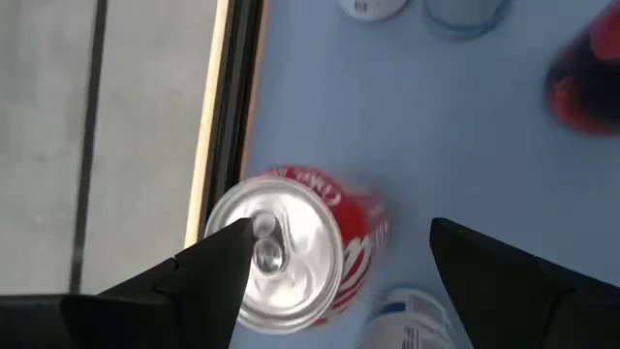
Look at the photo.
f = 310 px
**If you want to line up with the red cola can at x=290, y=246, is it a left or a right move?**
Left.

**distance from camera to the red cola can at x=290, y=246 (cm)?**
9.5 cm.

